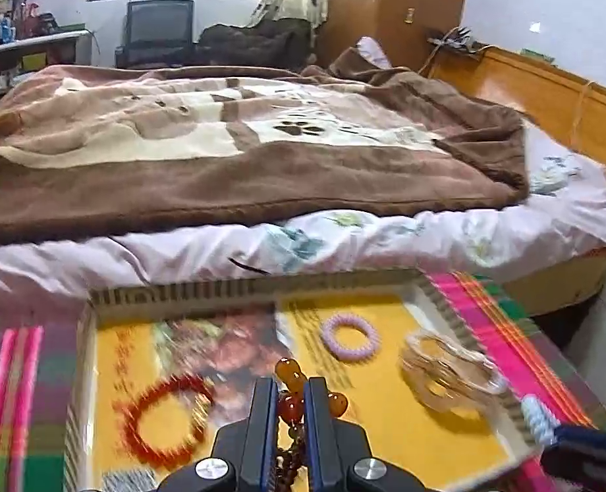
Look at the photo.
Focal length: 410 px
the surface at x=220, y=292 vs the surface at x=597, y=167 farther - The surface at x=597, y=167.
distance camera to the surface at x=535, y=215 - 829 mm.
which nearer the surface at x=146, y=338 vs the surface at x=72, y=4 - The surface at x=146, y=338.
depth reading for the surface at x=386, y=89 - 1582 mm.
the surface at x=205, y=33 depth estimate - 2084 mm.
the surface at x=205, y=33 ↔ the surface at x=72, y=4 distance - 921 mm.
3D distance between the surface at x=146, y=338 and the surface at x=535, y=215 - 857 mm.
